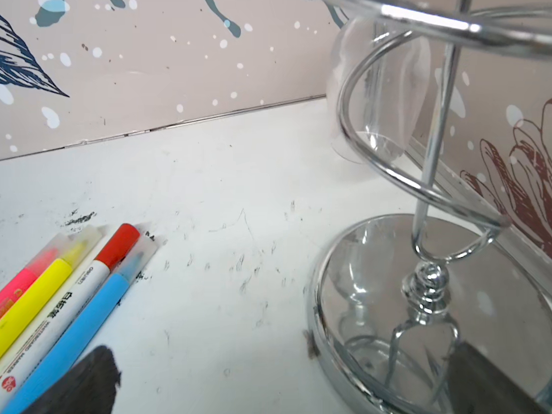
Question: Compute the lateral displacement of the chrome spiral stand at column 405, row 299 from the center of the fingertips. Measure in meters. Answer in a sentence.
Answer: The left/right gap between the gripper fingers and the chrome spiral stand at column 405, row 299 measures 0.078 m right.

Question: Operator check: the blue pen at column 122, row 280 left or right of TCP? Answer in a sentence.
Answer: The blue pen at column 122, row 280 lies to the gripper's left.

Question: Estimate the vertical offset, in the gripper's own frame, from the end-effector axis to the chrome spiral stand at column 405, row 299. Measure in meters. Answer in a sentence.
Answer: For the arm to point straight at the chrome spiral stand at column 405, row 299, its up/down shift in the end effector's frame is 0.077 m down.

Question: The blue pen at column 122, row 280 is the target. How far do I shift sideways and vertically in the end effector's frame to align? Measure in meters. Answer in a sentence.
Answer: The alignment correction needed for the blue pen at column 122, row 280 in the end effector's frame is 0.119 m left and 0.092 m down.

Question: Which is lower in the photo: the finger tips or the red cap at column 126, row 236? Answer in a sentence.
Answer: In the photo, the finger tips appear lower than the red cap at column 126, row 236.

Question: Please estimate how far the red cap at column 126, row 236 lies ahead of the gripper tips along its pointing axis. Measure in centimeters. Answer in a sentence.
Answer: The remaining forward travel before the fingers are even with the red cap at column 126, row 236 is 16.4 cm.

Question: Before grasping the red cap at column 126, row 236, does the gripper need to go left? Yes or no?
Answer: Yes.

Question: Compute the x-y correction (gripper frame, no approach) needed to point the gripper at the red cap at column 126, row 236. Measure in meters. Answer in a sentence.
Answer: The sideways and vertical offset from the gripper's axis to the red cap at column 126, row 236 is 0.132 m left and 0.084 m down.

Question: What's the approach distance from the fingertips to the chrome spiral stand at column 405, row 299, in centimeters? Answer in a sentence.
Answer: In the pointing direction, the distance still to close between the jaws and the chrome spiral stand at column 405, row 299 is 9.6 cm.

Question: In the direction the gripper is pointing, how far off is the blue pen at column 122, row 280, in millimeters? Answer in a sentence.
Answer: Along the tool axis, the blue pen at column 122, row 280 sits beyond the tool tip by 125 mm.

